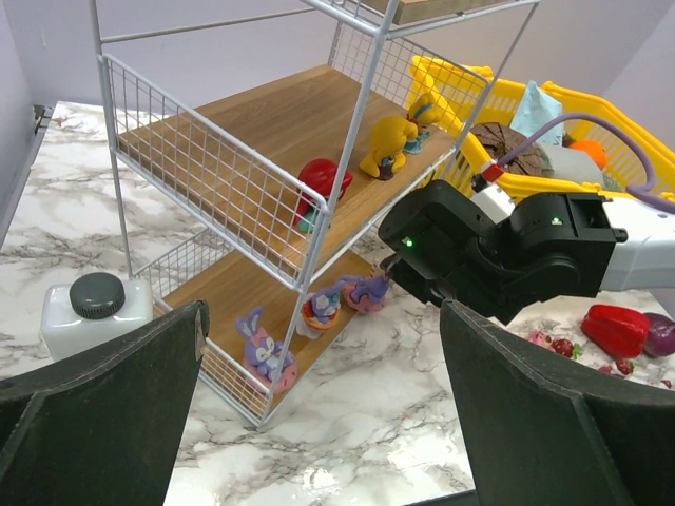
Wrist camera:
Please work out how wide the yellow duck-like toy seen at column 392, row 132 is. (Unit: cm) Answer in a sentence.
Answer:
It's about 3.2 cm across.
Next: overall length of the yellow duck-like toy seen at column 392, row 132. (Unit: cm) Tell me briefly.
Answer:
close to 5.5 cm
Could you figure out which of the yellow basket seen at column 507, row 95 and the yellow duck-like toy seen at column 392, row 132 is farther away? Tell me briefly.
Answer:
Probably the yellow basket.
